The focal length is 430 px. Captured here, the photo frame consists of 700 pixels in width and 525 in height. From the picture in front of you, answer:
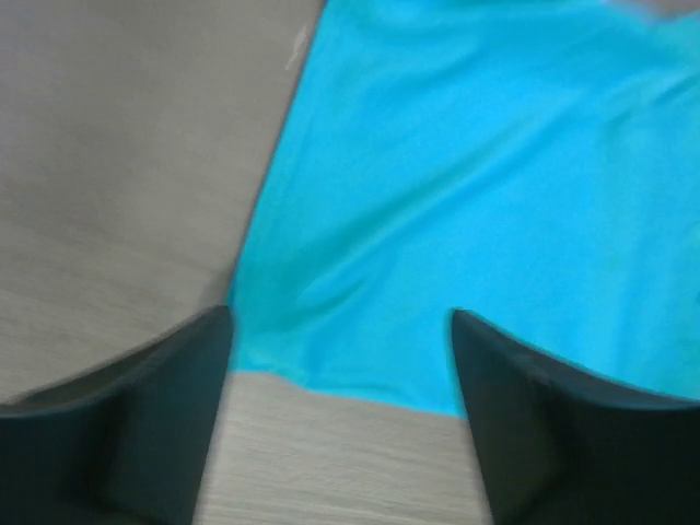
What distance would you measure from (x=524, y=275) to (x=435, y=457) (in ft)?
0.585

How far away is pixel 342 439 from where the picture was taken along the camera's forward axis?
317 mm

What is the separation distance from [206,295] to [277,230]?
0.064 m

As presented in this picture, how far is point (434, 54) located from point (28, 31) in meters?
0.269

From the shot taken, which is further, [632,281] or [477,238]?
[632,281]

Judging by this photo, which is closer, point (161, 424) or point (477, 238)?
point (161, 424)

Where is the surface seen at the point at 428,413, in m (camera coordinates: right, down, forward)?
(0.063, 0.121, 0.349)

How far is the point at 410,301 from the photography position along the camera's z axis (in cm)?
33.9

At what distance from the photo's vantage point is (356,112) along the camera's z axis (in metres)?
0.319

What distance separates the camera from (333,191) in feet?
1.021

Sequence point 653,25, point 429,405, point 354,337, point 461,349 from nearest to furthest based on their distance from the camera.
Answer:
point 461,349 < point 354,337 < point 429,405 < point 653,25

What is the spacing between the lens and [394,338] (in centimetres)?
33.3

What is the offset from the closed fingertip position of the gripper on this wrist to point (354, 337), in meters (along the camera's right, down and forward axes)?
(0.006, 0.035, 0.169)

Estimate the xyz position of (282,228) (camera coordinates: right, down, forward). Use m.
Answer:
(-0.047, -0.025, 0.296)

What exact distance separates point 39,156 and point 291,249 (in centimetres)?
15.4

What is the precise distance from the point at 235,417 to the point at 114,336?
92 millimetres

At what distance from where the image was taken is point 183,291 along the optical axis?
269 mm

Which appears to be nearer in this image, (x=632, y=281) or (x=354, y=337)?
(x=354, y=337)

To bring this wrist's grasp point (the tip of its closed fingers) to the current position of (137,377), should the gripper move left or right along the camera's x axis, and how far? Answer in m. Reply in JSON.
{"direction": "left", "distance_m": 0.038}

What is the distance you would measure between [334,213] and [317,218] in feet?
0.043

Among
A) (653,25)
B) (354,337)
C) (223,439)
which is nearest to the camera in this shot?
(223,439)

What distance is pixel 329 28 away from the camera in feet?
1.012

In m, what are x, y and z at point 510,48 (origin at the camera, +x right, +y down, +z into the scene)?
(0.137, -0.187, 0.367)

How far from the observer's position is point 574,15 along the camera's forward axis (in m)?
0.382

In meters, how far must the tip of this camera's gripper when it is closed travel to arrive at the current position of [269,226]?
0.158

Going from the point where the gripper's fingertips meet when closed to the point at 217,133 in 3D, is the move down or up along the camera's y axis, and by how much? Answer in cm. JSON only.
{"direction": "up", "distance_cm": 10.3}

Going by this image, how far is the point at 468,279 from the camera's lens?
36.3cm
